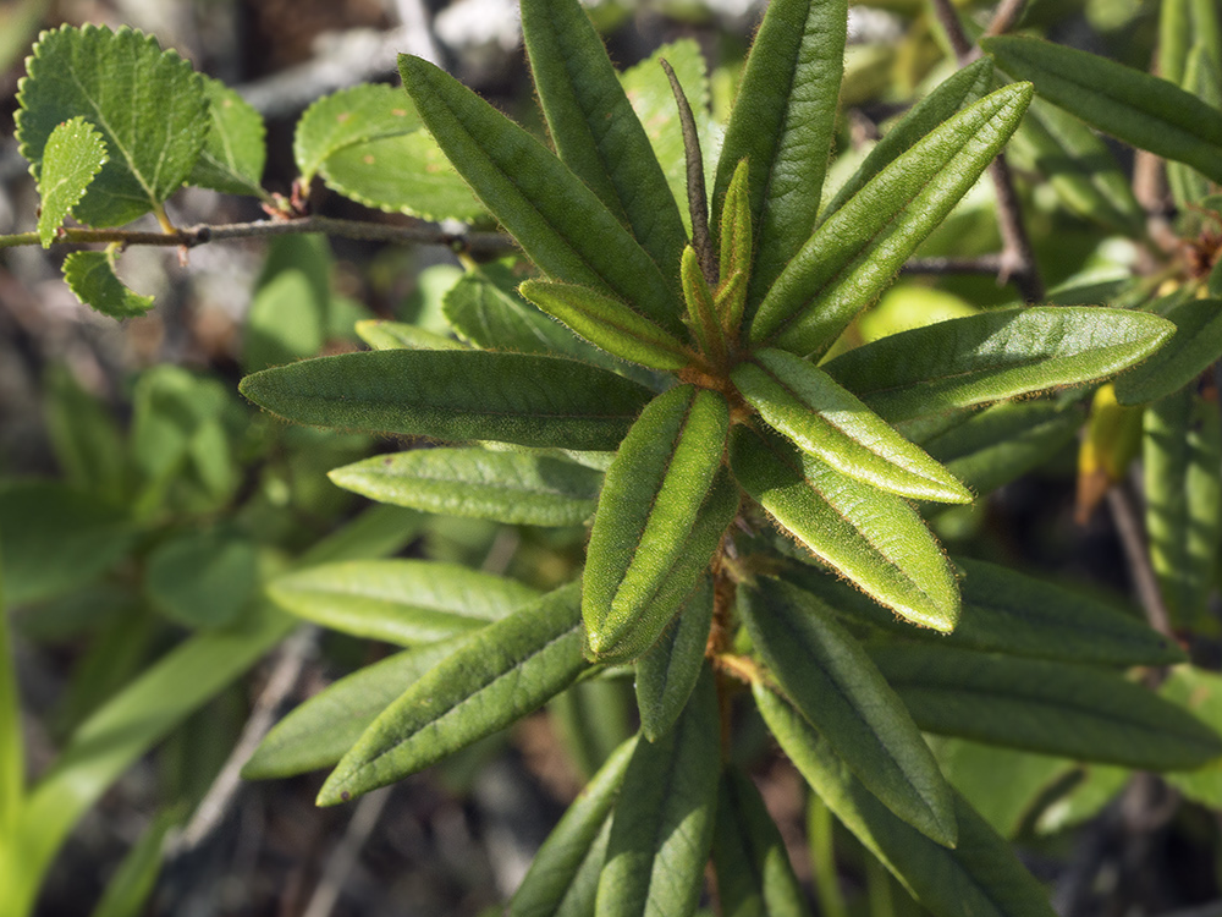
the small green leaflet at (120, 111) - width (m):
0.02
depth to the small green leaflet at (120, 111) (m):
0.14
